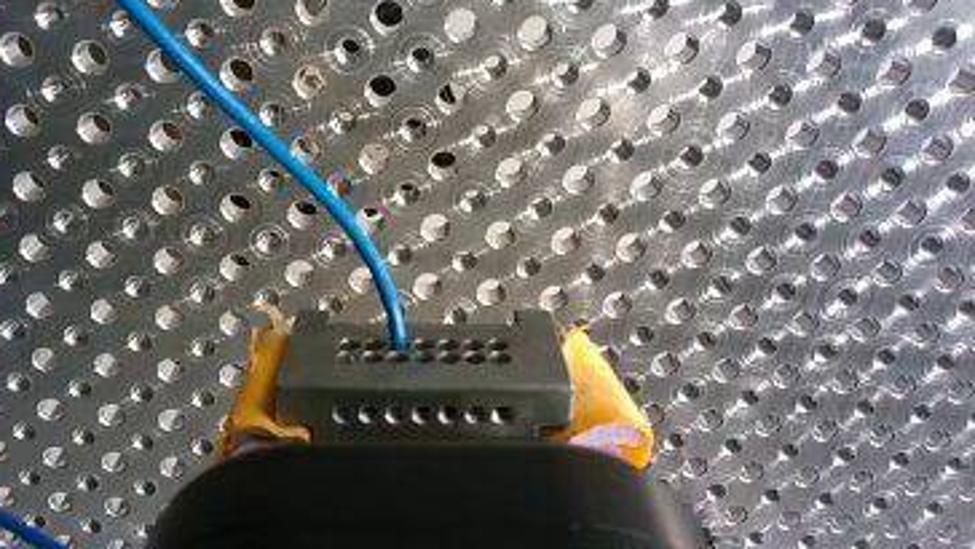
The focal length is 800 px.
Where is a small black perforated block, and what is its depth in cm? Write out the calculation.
Position in the image: (475, 386)
Endpoints: (279, 376), (566, 376)
Apparent span = 566 − 279 = 287 px
True span ≈ 4.2 cm
Depth = focal length × true span ÷ apparent span = 800 × 4.2 ÷ 287 = 11.7 cm
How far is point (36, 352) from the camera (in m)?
0.262
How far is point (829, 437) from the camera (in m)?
0.277
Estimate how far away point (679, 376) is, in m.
0.266
